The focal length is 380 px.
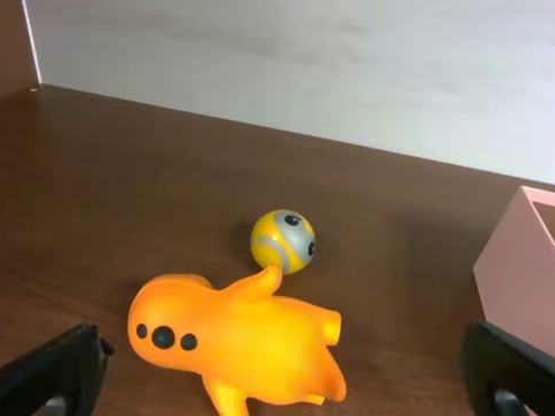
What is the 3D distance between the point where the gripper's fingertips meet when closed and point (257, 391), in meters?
0.149

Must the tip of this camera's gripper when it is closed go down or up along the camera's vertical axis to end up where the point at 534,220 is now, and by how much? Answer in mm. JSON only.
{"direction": "up", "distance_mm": 24}

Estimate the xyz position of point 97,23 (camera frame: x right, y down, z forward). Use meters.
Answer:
(-0.286, -0.294, 0.599)

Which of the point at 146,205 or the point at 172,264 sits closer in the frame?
the point at 172,264

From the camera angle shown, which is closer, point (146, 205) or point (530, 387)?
point (530, 387)

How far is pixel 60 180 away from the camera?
432 mm

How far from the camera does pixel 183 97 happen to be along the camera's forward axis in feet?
2.076

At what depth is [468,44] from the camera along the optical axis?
19.77 inches

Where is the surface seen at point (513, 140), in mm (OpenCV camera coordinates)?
(359, -103, 558)

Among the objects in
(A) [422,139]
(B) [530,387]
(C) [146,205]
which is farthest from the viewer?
(A) [422,139]

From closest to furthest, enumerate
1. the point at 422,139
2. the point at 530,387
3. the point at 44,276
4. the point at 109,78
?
the point at 530,387 → the point at 44,276 → the point at 422,139 → the point at 109,78

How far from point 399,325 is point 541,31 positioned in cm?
43.9

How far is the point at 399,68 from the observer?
1.762 ft

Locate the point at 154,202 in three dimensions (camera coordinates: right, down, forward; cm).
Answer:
(-13.6, -0.6, 41.8)

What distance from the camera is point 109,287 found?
12.32 inches

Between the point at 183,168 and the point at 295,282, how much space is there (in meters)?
0.233

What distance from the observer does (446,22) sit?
0.493 m

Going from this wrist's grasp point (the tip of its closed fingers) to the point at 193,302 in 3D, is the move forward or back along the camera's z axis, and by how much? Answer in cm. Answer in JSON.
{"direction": "forward", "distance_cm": 13.7}

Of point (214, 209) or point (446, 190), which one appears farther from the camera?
point (446, 190)

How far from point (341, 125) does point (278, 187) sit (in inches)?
7.66

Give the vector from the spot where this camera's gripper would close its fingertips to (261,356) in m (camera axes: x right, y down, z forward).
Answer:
(-0.010, 0.053, 0.124)

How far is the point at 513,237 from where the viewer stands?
316 millimetres

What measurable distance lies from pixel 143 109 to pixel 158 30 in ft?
0.414

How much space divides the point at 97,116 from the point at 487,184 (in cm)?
60.7

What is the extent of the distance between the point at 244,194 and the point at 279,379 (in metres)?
0.264

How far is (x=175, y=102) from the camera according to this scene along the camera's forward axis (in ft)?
2.103

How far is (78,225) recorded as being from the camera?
37.1 centimetres
